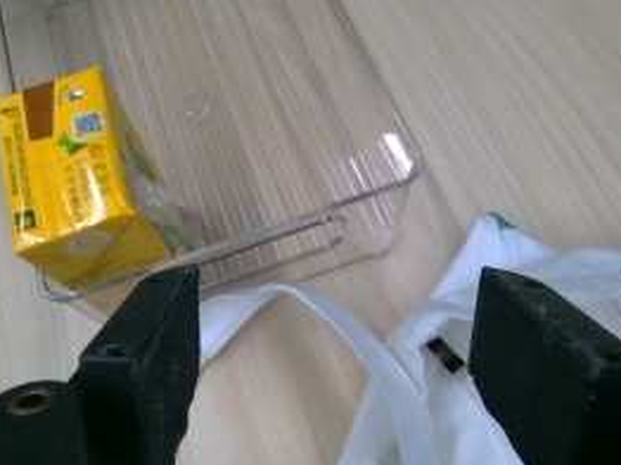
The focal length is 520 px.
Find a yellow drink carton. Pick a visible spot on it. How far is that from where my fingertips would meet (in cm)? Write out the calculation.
Where the fingertips would meet: at (327, 293), depth: about 11.2 cm
Yellow drink carton: at (93, 209), depth: about 16.2 cm
Ahead = object depth - fingertip depth = 16.2 - 11.2 = 5.0 cm
Right of the fingertips: about -6.9 cm
Down from the fingertips: about -2.3 cm
Total distance = sqrt(ahead^2 + right^2 + down^2) = sqrt(5.0^2 + (-6.9)^2 + (-2.3)^2) = 8.8 cm
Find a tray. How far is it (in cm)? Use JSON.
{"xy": [233, 58], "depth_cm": 32.6}
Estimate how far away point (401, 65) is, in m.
0.314
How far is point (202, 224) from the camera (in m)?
0.284
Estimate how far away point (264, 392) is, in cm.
25.0
